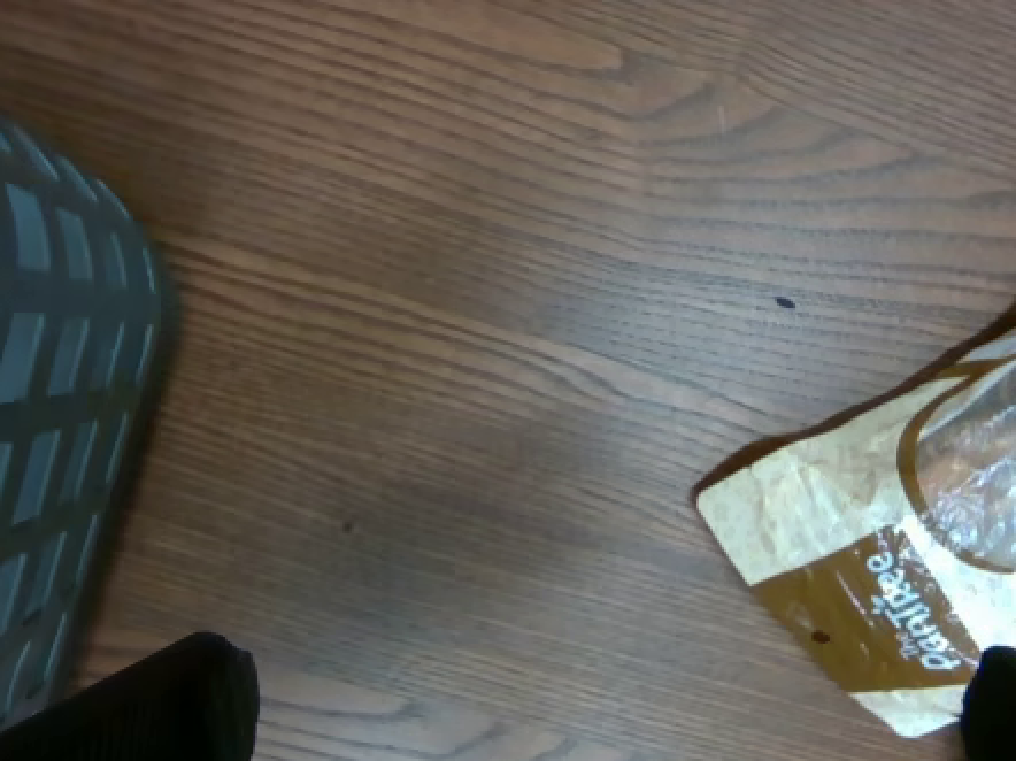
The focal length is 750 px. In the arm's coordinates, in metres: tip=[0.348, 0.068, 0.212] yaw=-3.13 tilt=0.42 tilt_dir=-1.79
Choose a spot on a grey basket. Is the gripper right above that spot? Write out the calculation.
Grey basket: pixel (17, 295)
Where the gripper would land: (550, 468)
Gap right in the image ≈ -0.134 m
Gap up in the image ≈ 0.057 m
Image right, in the arm's axes = (cos(yaw), sin(yaw)) = (cos(-3.13), sin(-3.13)) = (-1.000, -0.012)
Image up, in the arm's axes = (-sin(yaw), cos(yaw)) = (0.012, -1.000)
Move = gap right × image right + gap up × image up = -0.134 × (-1.000, -0.012) + 0.057 × (0.012, -1.000) = (0.135, -0.055) m
Goal = tip + move = (0.348, 0.068) + (0.135, -0.055) = (0.483, 0.013) m
Length of the move = √(0.135² + (-0.055)²) = 0.146 m
Lined up (within 0.02 m)? 0.146 ≥ 0.02, so no
